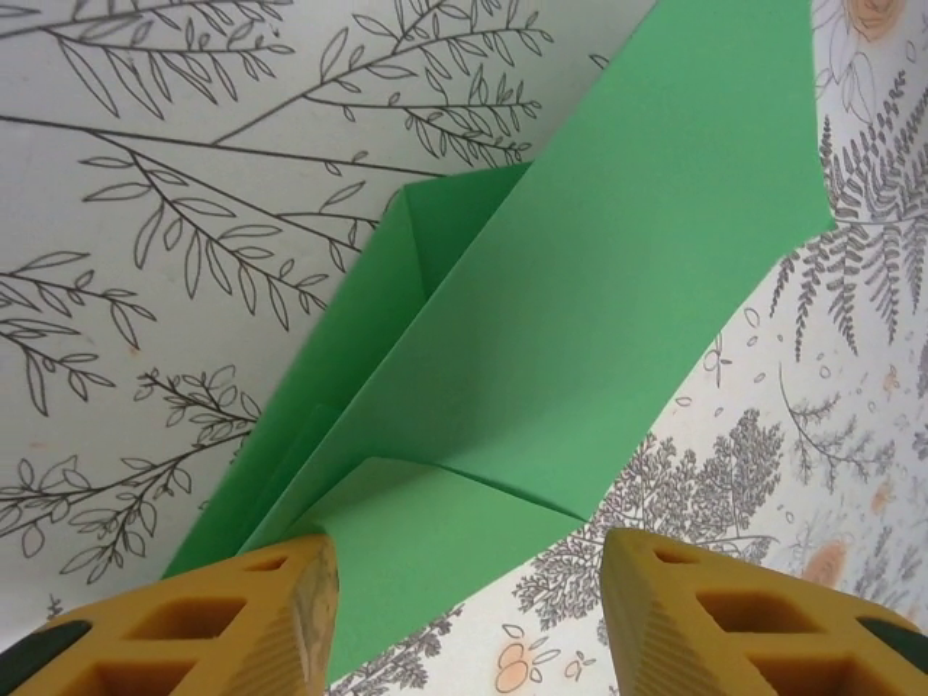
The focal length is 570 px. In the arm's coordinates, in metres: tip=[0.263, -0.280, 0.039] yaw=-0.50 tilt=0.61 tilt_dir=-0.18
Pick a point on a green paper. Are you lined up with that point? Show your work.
Green paper: pixel (424, 535)
Spot straight below the gripper: (405, 502)
Offset right in the picture: about 0.004 m
Offset up in the picture: about -0.010 m
Picture right, in the arm's axes = (cos(yaw), sin(yaw)) = (cos(-0.50), sin(-0.50)) = (0.878, -0.479)
Picture up, in the arm's axes = (-sin(yaw), cos(yaw)) = (0.479, 0.878)
Move = offset right * picture right + offset up * picture up = 0.004 * (0.878, -0.479) + (-0.010) * (0.479, 0.878) = (-0.001, -0.011) m
New position = tip + move = (0.263, -0.280) + (-0.001, -0.011) = (0.262, -0.291) m
Length of the move = sqrt((-0.001)^2 + (-0.011)^2) = 0.011 m
Lined up (within 0.02 m)? 0.011 < 0.02, so yes
